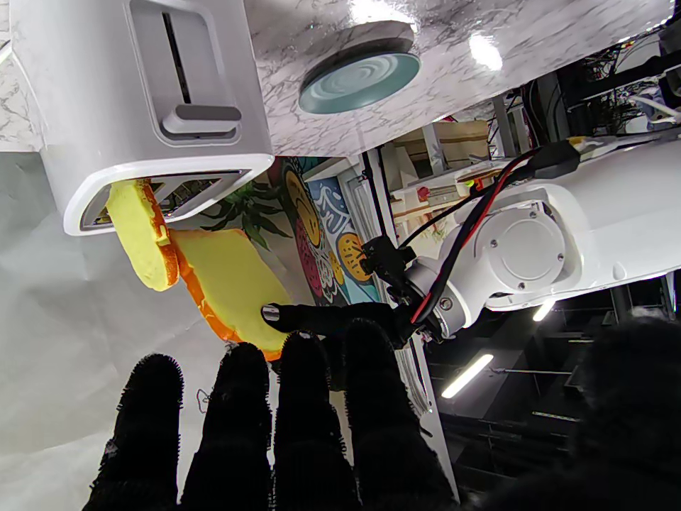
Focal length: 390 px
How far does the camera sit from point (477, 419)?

Approximately 3.63 m.

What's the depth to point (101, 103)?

Approximately 0.20 m.

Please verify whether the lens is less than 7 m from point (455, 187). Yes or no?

Yes.

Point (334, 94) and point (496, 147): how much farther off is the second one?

Approximately 2.89 m.

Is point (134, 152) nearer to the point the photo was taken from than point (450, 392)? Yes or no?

Yes.

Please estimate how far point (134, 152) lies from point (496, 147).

Approximately 3.69 m.

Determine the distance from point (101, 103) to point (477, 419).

Approximately 4.02 m.

